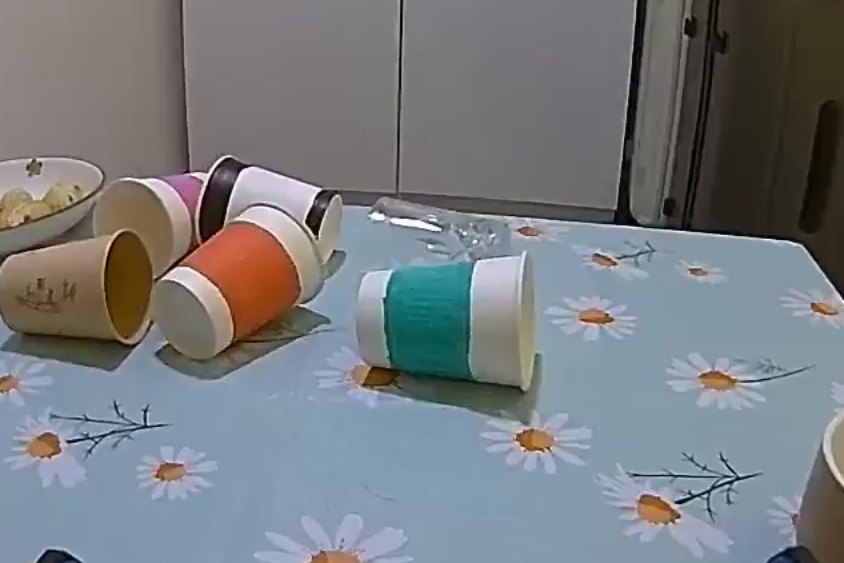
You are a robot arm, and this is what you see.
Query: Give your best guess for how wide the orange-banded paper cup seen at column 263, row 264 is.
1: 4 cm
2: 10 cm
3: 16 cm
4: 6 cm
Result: 4
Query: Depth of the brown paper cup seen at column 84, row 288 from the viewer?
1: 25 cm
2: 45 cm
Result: 2
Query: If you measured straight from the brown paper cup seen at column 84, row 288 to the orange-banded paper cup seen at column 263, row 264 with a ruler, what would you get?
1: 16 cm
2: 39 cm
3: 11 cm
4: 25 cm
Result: 3
